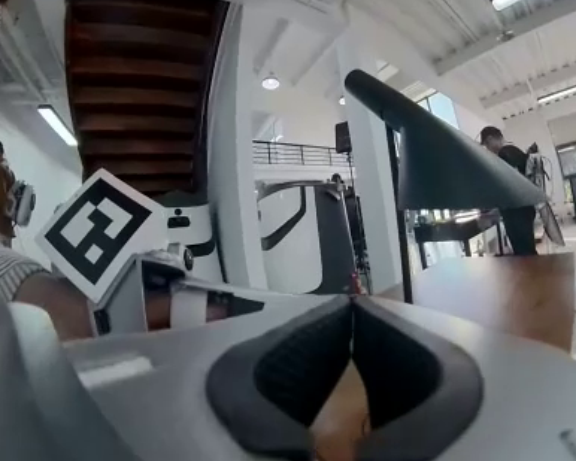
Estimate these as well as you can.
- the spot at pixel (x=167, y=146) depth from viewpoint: 2.4 m
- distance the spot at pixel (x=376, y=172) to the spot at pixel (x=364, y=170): 0.1 m
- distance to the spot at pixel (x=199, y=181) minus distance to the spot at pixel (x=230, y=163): 1.5 m
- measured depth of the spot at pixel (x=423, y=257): 1.7 m
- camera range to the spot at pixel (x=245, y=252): 1.3 m
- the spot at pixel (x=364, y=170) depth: 1.4 m
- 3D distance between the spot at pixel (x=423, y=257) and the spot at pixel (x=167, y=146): 2.8 m
